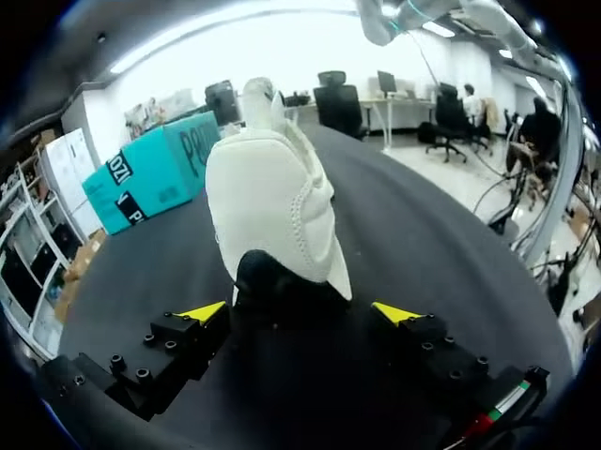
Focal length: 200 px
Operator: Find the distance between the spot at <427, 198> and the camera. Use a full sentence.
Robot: The spot at <427, 198> appears at a camera distance of 0.219 meters.
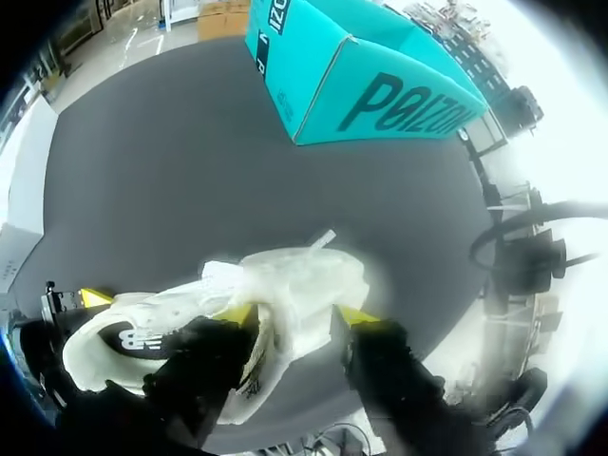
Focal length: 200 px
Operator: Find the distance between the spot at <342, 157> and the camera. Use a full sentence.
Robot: The spot at <342, 157> appears at a camera distance of 0.250 meters.
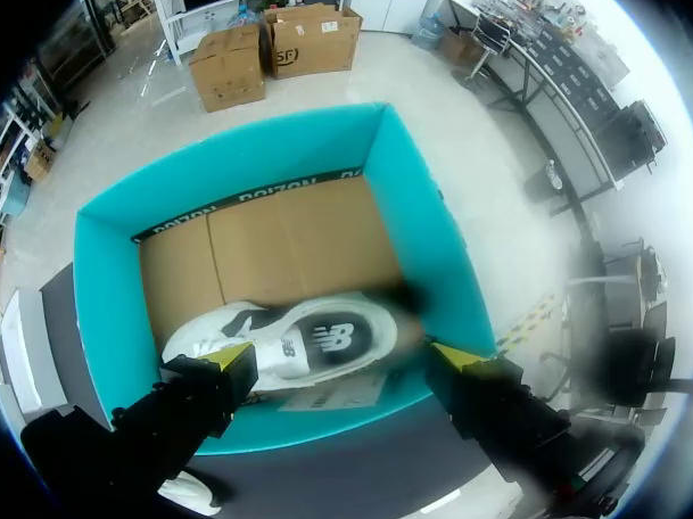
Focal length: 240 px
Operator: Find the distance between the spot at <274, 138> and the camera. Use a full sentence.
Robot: The spot at <274, 138> appears at a camera distance of 0.228 meters.
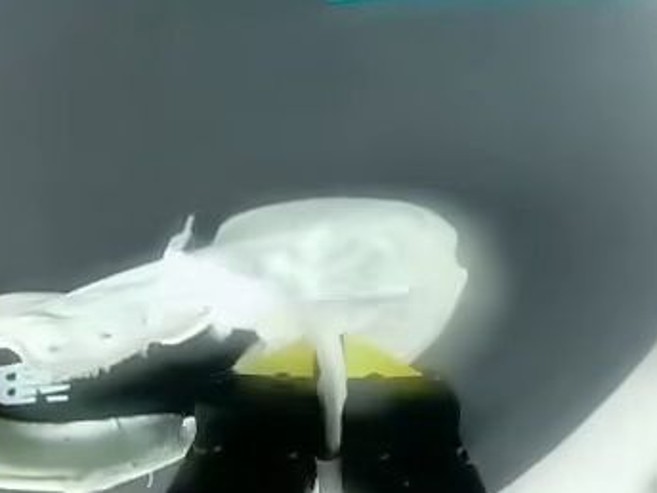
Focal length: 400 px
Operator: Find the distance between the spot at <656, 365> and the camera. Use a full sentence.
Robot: The spot at <656, 365> appears at a camera distance of 0.313 meters.
